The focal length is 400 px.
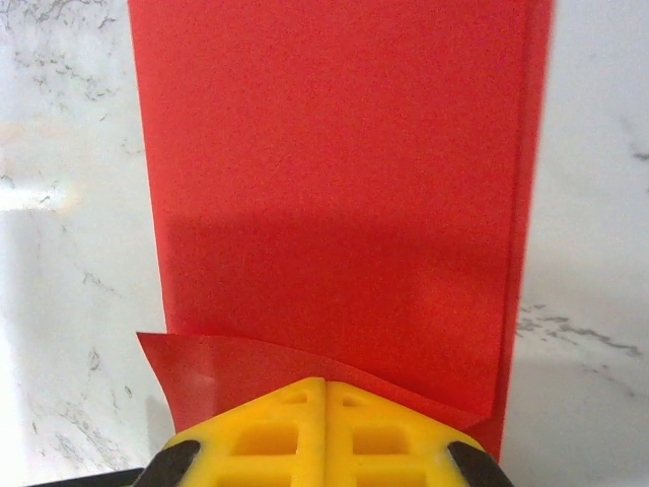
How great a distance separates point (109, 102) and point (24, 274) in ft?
0.406

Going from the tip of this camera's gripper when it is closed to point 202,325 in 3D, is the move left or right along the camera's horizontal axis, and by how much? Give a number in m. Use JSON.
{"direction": "left", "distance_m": 0.036}

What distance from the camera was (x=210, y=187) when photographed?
10.3cm

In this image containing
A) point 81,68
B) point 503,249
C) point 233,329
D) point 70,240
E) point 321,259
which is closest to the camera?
point 503,249

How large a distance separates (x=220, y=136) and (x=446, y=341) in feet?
0.228

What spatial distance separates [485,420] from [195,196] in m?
0.086

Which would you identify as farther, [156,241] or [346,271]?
[156,241]

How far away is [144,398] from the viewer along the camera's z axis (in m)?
0.147

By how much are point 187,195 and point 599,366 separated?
9.9 cm

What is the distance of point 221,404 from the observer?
0.114 metres

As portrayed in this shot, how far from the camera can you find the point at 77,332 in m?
0.172

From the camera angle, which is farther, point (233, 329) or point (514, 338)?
point (233, 329)

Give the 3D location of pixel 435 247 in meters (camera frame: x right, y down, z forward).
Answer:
(0.020, 0.000, 0.071)

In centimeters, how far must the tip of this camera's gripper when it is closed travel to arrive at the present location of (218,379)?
3.5

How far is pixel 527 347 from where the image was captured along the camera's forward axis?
6.6cm

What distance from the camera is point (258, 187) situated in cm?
9.3

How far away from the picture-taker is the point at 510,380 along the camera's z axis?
68 millimetres

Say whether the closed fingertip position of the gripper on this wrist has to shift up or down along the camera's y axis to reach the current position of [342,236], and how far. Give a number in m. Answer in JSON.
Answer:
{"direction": "up", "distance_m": 0.038}

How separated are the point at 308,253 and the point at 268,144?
0.085ft

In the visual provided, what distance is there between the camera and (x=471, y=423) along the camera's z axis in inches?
2.87

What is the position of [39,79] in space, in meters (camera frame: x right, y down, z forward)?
(-0.108, -0.063, 0.149)

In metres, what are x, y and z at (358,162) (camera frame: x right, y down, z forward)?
(0.007, -0.016, 0.077)

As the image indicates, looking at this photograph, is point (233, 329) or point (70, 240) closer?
point (233, 329)

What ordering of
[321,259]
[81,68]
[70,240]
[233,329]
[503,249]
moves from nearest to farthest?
[503,249] → [321,259] → [233,329] → [81,68] → [70,240]

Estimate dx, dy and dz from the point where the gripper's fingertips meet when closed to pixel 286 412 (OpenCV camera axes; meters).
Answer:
(-0.008, -0.006, -0.020)

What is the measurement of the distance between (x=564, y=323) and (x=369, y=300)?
34 millimetres

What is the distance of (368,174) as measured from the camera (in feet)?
0.251
